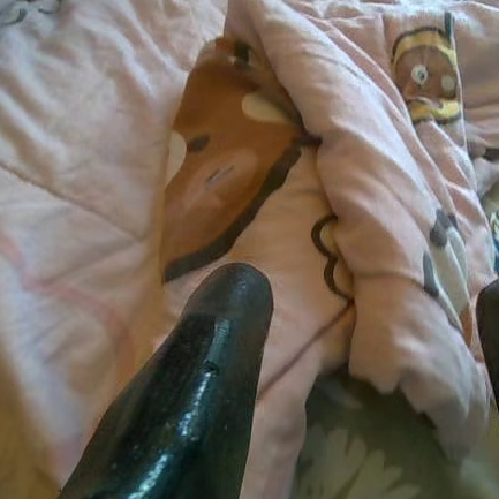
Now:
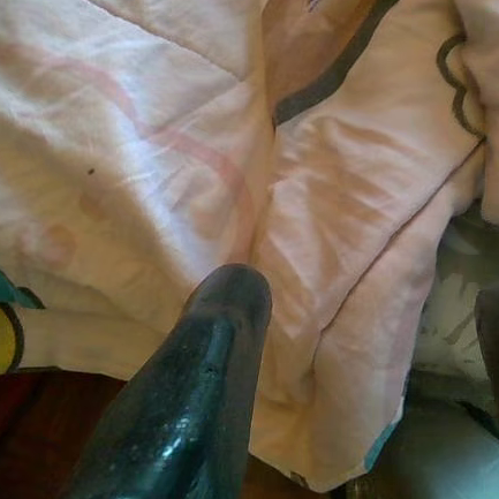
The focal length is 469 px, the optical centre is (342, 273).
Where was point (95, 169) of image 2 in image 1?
out of view
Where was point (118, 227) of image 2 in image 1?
out of view
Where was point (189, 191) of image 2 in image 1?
[67, 344]
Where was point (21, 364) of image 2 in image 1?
out of view
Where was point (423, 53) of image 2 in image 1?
[300, 228]
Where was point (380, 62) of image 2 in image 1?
[263, 234]
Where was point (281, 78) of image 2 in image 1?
[174, 243]
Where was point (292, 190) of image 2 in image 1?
hidden
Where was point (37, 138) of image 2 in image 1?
out of view
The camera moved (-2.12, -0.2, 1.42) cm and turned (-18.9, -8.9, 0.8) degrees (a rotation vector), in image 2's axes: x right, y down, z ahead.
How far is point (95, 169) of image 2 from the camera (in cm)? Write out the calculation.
In image 1: out of view, so can't triangulate
Depth ≈ 20.0 cm
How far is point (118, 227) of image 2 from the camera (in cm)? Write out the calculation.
In image 1: out of view, so can't triangulate
Depth ≈ 21.0 cm
